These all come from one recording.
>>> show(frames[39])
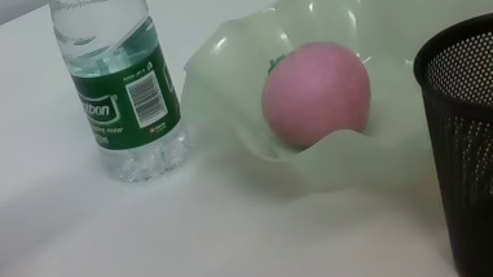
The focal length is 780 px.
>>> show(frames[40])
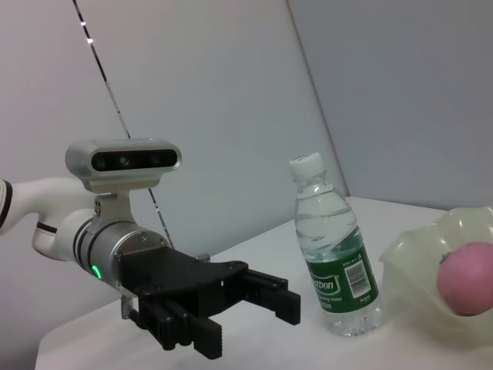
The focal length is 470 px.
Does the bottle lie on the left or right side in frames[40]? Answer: Right.
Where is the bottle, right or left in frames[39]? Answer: Left.
